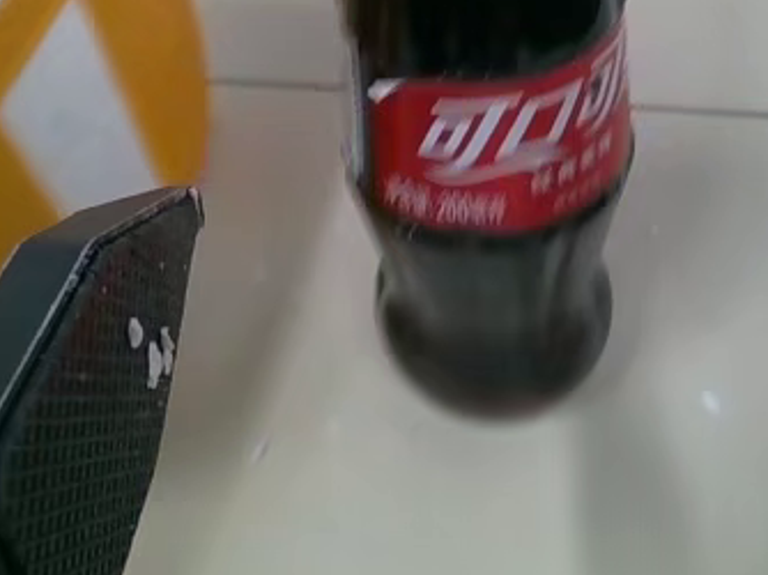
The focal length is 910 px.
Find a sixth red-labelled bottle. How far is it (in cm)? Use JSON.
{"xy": [490, 56], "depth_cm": 14.3}
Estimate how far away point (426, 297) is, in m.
0.193
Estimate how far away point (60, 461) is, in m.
0.065
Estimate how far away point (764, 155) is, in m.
0.258
